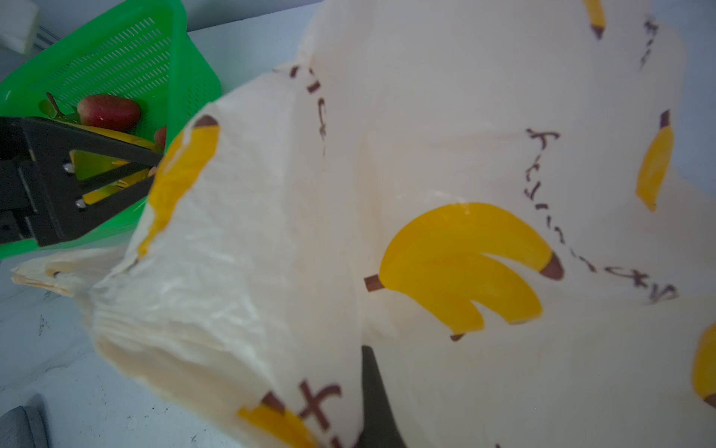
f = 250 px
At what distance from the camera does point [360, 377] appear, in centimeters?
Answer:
Around 6.9 cm.
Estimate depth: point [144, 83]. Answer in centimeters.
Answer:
Around 37.8 cm.
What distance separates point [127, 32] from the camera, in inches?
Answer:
Around 12.6 in.
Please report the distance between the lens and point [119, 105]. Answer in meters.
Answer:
Around 0.374 m.
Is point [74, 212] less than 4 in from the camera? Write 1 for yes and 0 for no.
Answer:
0
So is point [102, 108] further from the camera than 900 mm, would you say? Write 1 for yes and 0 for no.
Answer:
0
